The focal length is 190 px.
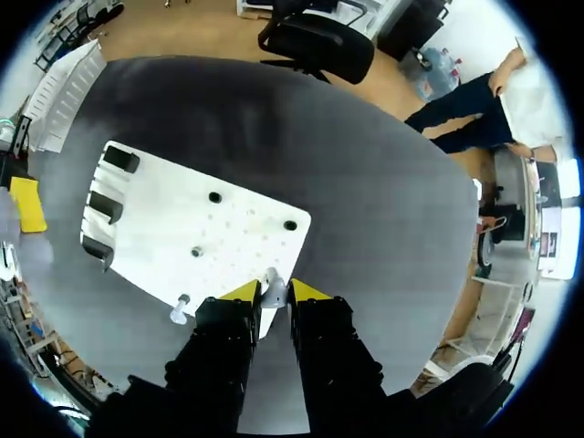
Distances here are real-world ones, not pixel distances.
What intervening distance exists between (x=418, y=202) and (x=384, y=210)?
68mm

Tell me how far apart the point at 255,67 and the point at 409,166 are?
258 millimetres

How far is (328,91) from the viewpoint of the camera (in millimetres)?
220

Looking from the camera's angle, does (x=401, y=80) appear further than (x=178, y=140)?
Yes

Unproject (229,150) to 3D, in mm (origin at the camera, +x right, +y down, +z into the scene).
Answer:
(-58, -70, 203)

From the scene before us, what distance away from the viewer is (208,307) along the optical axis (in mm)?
81

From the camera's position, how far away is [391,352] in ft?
0.708

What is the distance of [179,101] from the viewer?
0.650 ft

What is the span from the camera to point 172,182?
7.37 inches

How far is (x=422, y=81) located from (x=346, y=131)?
1701 millimetres

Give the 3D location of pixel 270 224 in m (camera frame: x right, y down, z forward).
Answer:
(-0.011, 0.012, 0.197)

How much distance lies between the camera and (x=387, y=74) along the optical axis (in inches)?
43.66

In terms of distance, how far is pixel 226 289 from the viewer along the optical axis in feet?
0.622

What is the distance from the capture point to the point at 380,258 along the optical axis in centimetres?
21.7

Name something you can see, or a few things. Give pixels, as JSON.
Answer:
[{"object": "small pale earbud", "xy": [271, 288]}]

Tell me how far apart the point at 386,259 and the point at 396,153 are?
14.5cm

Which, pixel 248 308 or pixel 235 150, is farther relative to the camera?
pixel 235 150

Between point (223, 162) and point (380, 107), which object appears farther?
point (380, 107)
